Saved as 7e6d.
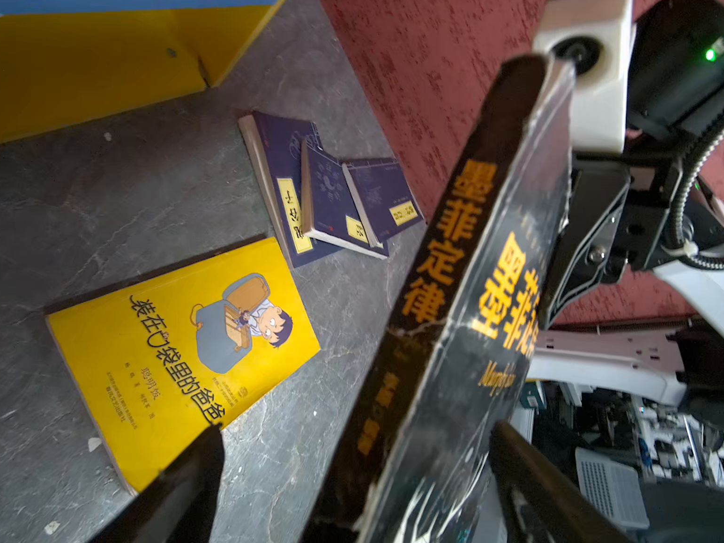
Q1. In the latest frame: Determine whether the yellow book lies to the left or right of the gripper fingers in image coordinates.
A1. left

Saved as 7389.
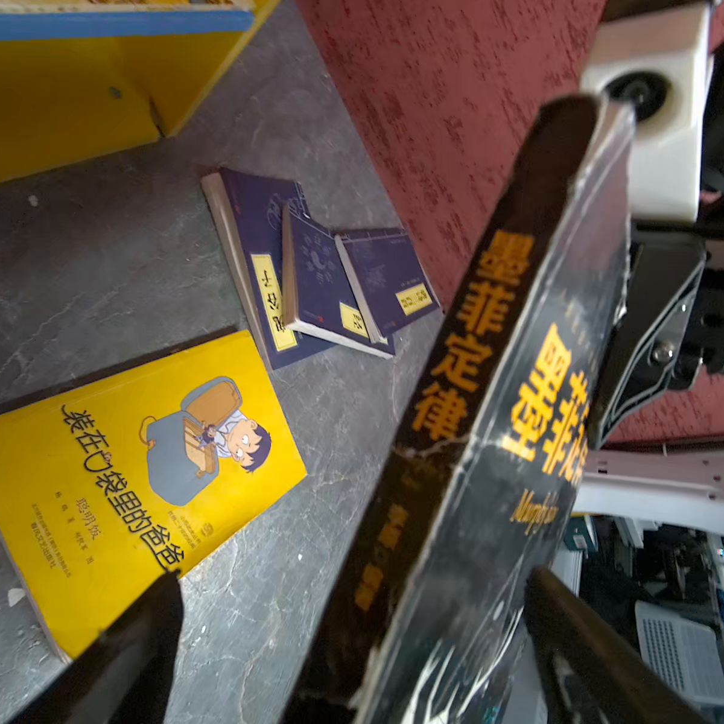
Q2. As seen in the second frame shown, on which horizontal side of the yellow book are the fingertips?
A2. right

